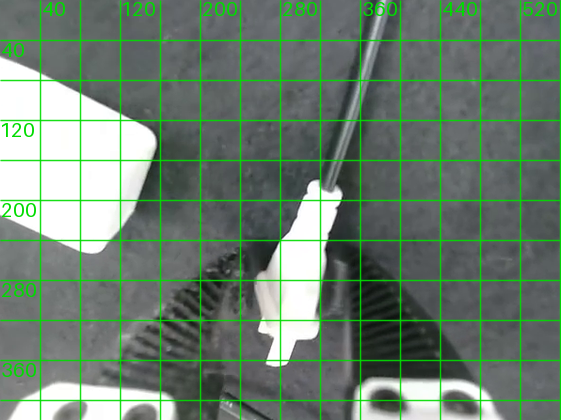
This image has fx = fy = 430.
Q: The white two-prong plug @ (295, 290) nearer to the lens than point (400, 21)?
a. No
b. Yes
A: a.
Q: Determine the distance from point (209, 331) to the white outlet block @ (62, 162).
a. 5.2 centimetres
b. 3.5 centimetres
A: a.
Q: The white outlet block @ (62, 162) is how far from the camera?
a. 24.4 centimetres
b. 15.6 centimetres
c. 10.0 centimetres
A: c.
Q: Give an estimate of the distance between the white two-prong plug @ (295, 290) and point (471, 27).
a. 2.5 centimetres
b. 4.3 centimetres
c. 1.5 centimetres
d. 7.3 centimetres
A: d.
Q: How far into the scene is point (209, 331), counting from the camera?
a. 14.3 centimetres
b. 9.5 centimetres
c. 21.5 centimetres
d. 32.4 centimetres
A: b.
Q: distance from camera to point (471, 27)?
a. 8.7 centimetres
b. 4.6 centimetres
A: a.
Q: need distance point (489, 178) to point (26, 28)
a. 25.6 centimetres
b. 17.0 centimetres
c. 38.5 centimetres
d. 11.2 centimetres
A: d.
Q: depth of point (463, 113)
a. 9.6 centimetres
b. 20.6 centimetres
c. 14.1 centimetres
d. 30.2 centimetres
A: a.
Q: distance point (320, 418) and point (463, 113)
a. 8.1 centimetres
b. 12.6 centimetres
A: b.
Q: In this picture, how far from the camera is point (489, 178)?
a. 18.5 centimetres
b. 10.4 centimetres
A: b.
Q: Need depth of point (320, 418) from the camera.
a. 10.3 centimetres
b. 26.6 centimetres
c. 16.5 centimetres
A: c.
